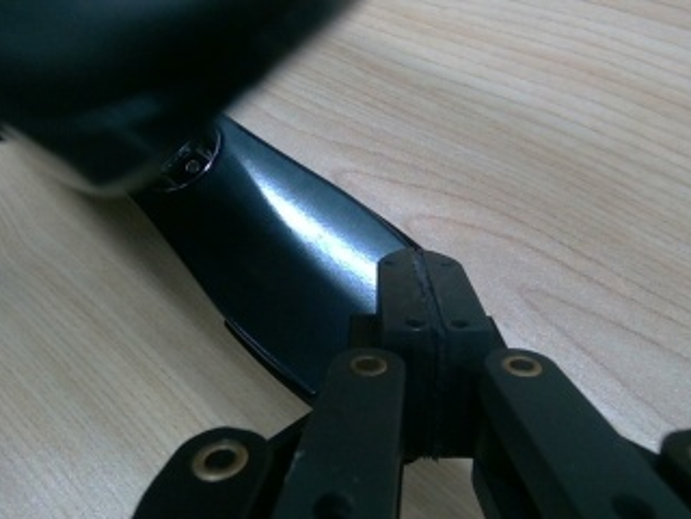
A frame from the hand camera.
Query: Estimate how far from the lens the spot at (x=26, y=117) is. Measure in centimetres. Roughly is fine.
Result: around 7 centimetres
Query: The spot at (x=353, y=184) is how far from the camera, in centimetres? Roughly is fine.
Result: around 15 centimetres
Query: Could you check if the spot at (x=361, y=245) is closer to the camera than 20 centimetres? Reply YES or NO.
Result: YES
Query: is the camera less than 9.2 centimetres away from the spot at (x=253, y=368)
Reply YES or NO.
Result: NO
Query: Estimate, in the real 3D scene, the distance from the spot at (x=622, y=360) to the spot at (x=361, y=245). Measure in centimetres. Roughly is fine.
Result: around 7 centimetres
